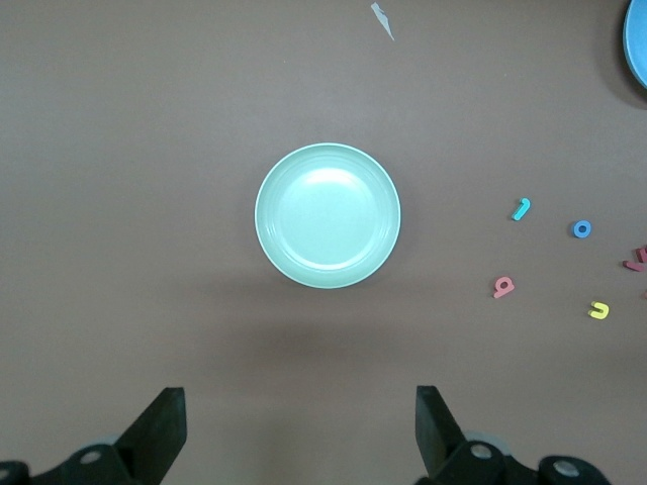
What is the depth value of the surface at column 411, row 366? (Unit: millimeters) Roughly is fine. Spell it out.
Five hundred ninety millimetres
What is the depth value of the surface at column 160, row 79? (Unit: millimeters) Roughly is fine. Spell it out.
Five hundred twenty-eight millimetres
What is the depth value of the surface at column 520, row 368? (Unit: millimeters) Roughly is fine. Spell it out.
Five hundred ninety-four millimetres
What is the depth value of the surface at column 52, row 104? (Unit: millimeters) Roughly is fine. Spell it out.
Five hundred thirty-one millimetres
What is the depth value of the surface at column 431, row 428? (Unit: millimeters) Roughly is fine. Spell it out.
One hundred twenty-six millimetres
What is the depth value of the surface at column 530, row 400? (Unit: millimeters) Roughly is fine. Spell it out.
Six hundred one millimetres
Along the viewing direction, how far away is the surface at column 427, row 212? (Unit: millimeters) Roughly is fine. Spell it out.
Five hundred fifty-eight millimetres
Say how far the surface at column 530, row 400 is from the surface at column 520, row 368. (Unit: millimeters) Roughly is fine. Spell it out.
Fifty-seven millimetres
